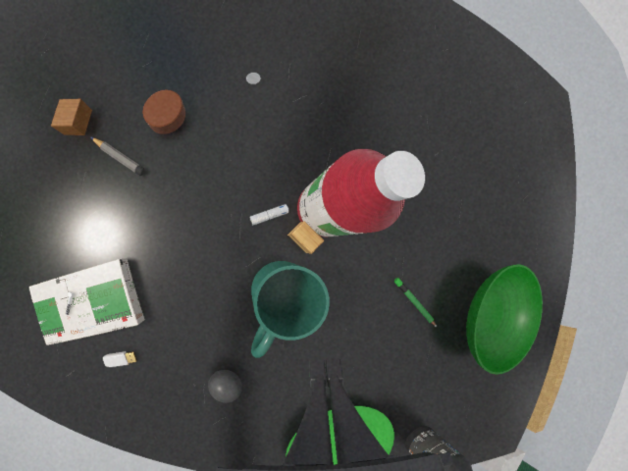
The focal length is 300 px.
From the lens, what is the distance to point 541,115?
1.573 ft

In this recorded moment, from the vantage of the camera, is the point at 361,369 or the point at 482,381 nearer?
the point at 361,369

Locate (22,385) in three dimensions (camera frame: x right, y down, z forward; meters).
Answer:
(-0.429, 0.220, 0.245)

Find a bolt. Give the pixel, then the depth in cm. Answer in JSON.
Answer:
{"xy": [71, 296], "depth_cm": 25.3}

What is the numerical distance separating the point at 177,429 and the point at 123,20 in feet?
1.91

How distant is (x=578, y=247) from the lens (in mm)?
1494

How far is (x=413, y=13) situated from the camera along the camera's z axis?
0.41 m

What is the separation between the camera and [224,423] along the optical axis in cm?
31.9

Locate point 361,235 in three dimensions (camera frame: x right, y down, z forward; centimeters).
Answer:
(5.9, -0.1, 36.8)

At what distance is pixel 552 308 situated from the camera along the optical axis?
0.47 m

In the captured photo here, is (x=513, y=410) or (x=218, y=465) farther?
(x=513, y=410)

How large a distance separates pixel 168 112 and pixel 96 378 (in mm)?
344

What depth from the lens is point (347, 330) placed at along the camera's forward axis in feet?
1.18

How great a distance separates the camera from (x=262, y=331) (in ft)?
1.02

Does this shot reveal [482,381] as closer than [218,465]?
No

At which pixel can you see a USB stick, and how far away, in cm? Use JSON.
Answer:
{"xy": [119, 358], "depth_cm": 28.4}

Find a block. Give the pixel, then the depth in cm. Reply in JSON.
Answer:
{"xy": [306, 237], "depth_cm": 32.1}

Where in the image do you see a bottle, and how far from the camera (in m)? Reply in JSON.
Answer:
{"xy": [360, 192], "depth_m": 0.202}

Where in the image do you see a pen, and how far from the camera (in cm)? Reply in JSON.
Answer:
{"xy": [414, 300], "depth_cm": 37.5}

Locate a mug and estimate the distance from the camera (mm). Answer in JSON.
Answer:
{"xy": [287, 303], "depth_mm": 340}

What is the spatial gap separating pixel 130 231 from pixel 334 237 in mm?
246

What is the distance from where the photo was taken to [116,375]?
0.29 metres

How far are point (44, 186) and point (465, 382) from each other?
26.97 inches
